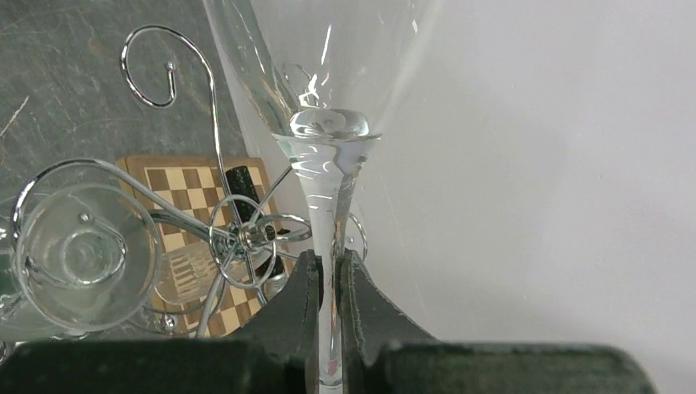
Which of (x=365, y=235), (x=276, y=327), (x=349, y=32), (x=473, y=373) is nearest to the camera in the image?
(x=473, y=373)

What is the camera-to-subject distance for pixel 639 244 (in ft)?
1.865

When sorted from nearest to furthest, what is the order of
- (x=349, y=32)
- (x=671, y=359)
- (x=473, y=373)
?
1. (x=473, y=373)
2. (x=349, y=32)
3. (x=671, y=359)

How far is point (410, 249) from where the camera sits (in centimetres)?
71.2

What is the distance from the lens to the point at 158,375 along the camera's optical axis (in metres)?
0.032

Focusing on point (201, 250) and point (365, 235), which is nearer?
point (201, 250)

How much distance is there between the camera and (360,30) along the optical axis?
10.2 cm

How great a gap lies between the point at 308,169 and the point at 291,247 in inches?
27.28

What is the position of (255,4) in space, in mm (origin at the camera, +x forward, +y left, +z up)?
(99, 21, 44)

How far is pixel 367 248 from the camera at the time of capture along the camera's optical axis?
74.4cm

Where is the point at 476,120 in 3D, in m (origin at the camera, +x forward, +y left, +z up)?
(0.647, -0.190, 0.113)

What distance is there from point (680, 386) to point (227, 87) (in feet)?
2.770

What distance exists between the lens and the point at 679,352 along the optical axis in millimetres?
559

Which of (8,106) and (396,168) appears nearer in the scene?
(8,106)

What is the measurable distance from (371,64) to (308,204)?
40mm

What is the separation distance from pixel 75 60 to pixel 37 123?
0.379ft

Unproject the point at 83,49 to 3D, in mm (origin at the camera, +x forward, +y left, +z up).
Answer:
(572, 357, 199)

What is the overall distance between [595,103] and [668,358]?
1.137 feet

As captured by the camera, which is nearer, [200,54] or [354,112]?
[354,112]

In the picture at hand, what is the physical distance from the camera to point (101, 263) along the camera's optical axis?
0.167 m

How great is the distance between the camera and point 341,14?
10.0cm

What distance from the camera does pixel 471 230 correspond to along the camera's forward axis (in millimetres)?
666

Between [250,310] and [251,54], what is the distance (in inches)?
23.94
